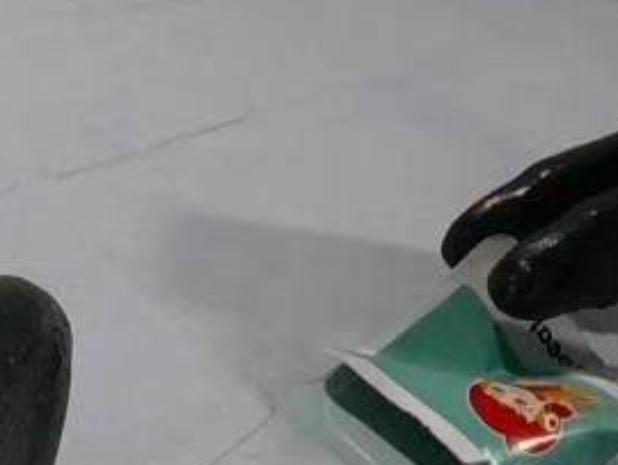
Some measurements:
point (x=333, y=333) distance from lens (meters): 0.242
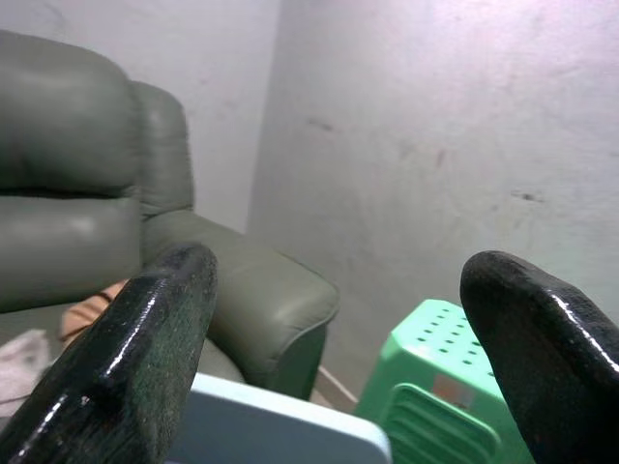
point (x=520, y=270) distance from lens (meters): 0.081
